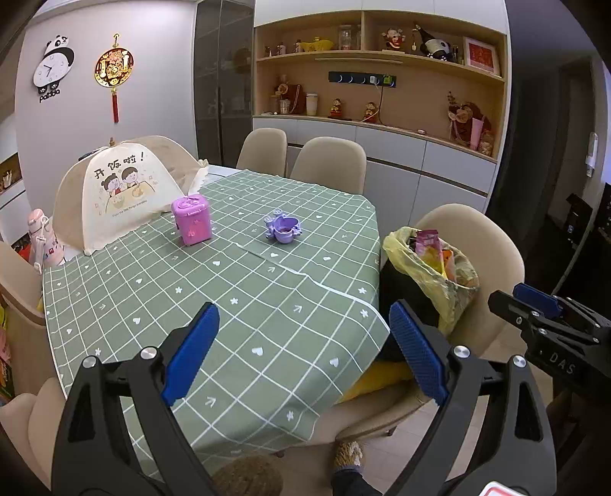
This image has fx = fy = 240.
Need to know how much deeper the spot at pixel (200, 146) is than the spot at pixel (370, 70). A rough figure will do.
3 feet
Between the spot at pixel (365, 403) and the spot at pixel (296, 80), how much farther out is the latter? A rough figure will do.
3 feet
Is the spot at pixel (365, 185) less than 9 feet from the camera?
yes
